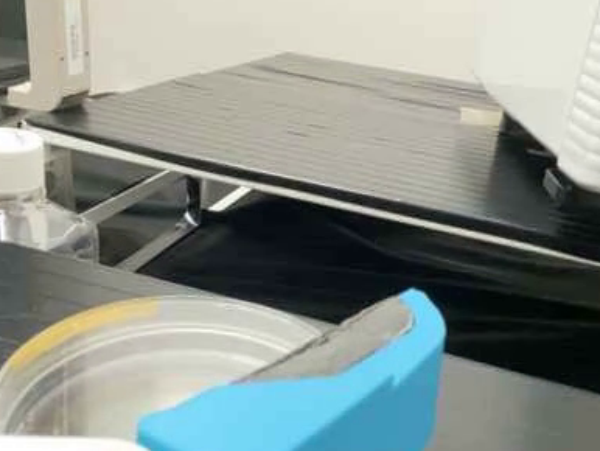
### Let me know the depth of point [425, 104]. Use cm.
Approx. 71.9 centimeters

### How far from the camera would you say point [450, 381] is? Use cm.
Approx. 22.2 centimeters

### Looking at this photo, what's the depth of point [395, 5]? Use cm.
Approx. 108.3 centimeters

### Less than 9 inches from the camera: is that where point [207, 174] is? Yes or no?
No

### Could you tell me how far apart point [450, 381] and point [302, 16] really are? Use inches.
Approx. 39.1 inches

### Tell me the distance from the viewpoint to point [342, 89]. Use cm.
Approx. 75.0 centimeters

